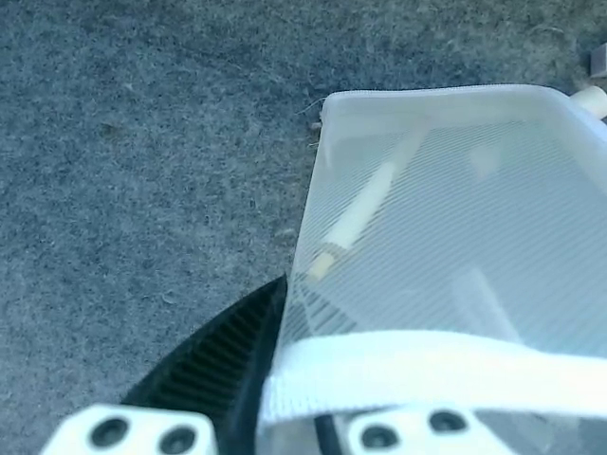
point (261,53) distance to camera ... 25cm.
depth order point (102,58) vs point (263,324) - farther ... Point (102,58).
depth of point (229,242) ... 27cm.
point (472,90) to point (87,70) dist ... 23cm.
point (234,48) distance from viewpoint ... 25cm.
